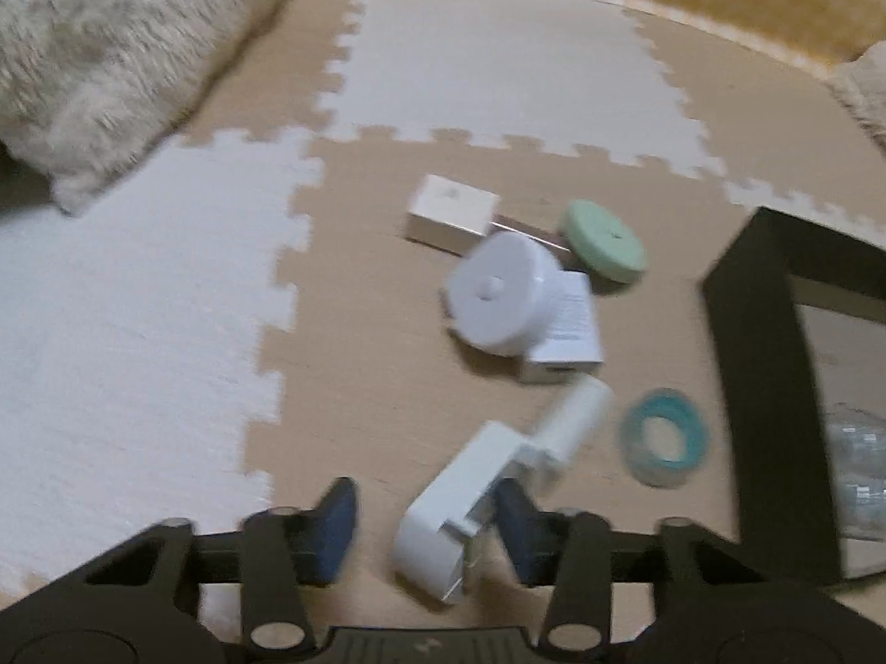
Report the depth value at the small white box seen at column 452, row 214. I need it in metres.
0.239 m
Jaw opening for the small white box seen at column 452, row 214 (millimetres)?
41 mm
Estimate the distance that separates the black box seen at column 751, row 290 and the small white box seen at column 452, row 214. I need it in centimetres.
15.3 cm
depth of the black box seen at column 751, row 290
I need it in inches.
8.0 in
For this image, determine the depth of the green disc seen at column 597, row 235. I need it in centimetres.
23.1 cm
